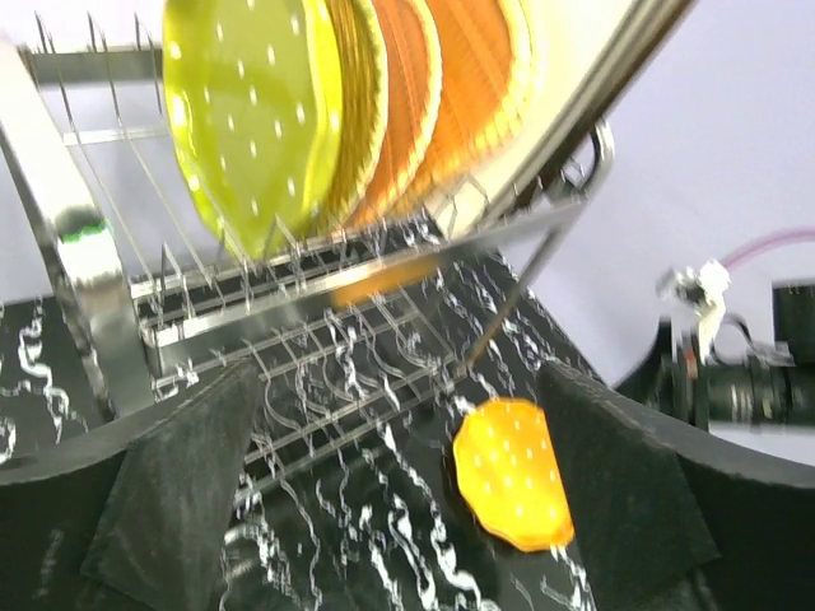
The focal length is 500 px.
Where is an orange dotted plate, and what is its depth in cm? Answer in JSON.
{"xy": [507, 474], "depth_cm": 64.3}
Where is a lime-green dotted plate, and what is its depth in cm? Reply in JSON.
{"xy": [252, 85], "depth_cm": 29.5}
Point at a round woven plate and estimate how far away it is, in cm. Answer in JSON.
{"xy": [405, 19], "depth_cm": 30.5}
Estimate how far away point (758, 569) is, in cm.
6.1
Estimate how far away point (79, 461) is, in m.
0.073
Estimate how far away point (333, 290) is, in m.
0.286
